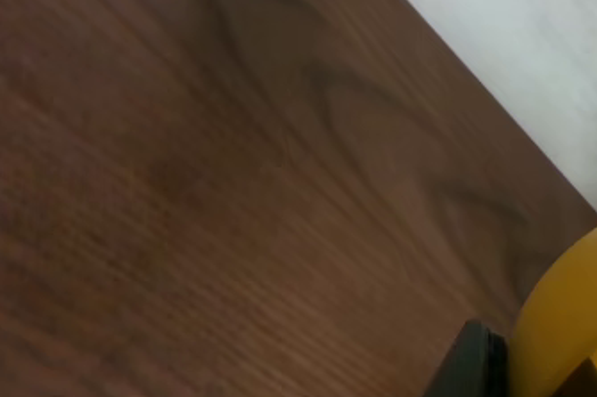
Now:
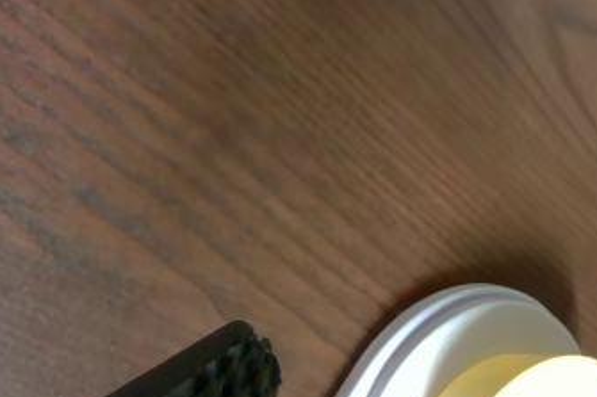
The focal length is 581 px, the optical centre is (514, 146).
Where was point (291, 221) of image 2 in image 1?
out of view
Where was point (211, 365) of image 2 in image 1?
on the gripper
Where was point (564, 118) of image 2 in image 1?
[456, 284]
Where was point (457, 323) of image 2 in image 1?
out of view
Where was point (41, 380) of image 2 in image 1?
out of view
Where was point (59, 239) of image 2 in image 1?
out of view
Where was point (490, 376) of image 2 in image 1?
out of view
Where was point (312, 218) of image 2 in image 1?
out of view
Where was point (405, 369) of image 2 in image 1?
out of view
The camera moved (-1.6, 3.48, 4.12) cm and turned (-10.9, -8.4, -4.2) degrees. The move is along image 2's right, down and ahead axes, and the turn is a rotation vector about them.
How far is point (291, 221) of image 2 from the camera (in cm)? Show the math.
Match in image 1: out of view, so can't triangulate
Estimated depth: about 26.0 cm
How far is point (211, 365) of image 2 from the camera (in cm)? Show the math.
Match in image 1: it moves with the camera, so can't triangulate
Estimated depth: about 7.8 cm
